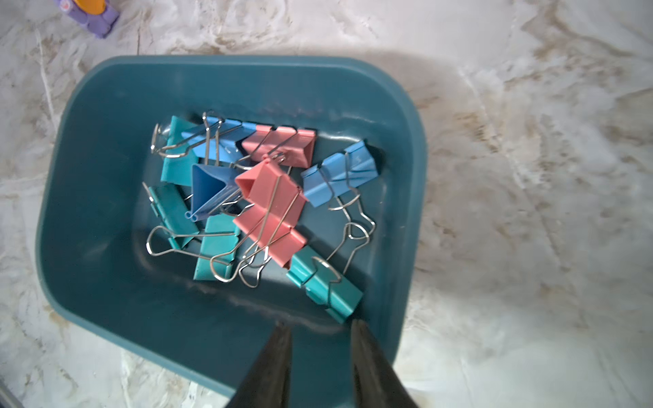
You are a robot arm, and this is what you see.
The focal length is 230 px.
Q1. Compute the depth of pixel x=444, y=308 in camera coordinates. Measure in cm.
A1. Roughly 15.0 cm.

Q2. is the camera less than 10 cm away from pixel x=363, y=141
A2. No.

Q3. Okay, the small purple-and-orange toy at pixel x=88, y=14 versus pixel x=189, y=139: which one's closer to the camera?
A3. Pixel x=189, y=139.

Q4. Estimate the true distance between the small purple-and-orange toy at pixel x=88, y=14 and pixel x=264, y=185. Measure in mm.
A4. Roughly 280 mm.

